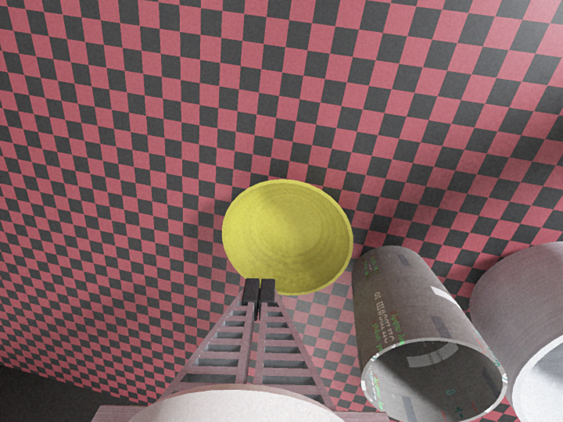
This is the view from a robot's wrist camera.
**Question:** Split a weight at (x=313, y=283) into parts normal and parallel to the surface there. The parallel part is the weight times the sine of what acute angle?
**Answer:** around 67°

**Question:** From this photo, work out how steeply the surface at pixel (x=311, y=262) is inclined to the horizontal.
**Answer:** around 43°

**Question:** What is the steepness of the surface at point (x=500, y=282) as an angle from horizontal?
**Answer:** around 78°

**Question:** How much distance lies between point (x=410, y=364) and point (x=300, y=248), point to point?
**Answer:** around 13.9 centimetres

